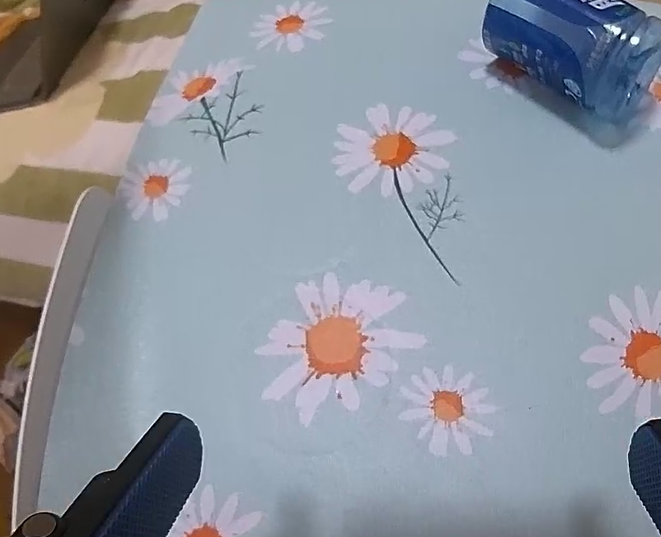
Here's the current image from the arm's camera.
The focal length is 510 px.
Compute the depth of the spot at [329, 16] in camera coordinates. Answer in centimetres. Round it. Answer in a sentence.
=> The camera is 31 centimetres from the spot at [329, 16].
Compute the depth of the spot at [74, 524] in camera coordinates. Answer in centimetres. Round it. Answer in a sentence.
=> The camera is 7 centimetres from the spot at [74, 524].
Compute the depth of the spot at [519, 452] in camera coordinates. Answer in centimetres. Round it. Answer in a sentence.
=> The camera is 18 centimetres from the spot at [519, 452].
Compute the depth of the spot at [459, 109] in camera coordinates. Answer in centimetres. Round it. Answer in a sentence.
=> The camera is 26 centimetres from the spot at [459, 109].
